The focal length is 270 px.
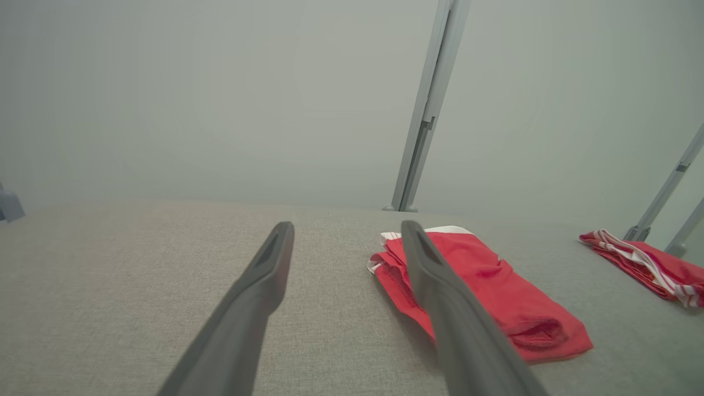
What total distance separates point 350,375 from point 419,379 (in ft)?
0.170

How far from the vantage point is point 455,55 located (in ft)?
2.114

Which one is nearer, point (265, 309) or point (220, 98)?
point (265, 309)

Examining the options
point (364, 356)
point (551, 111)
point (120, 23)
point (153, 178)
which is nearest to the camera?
point (364, 356)

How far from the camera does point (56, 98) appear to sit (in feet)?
1.702

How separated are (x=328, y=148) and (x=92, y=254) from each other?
486 millimetres

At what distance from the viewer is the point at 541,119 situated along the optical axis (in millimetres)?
739

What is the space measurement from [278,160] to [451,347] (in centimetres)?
64.5

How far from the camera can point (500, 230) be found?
456 mm

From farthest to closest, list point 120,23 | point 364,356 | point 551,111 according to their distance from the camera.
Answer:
point 551,111 > point 120,23 > point 364,356

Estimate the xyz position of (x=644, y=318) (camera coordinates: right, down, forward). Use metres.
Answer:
(0.336, 0.145, 0.291)

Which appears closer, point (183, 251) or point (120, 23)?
point (183, 251)

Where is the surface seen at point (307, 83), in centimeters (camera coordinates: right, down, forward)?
(-9.6, -24.0, 60.4)

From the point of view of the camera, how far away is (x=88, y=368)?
0.172 m

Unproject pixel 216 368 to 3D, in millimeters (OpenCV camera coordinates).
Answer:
(-27, 36, 54)

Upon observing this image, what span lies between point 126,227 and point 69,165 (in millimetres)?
441

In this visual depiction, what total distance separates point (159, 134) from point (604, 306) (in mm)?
810

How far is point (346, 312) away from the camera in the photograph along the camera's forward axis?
0.243m

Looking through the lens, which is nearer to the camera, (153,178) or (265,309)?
(265,309)

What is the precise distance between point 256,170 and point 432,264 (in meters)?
0.642

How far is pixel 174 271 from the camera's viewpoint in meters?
0.265

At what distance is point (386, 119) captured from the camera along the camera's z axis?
2.200ft

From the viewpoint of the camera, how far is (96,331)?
0.197 m
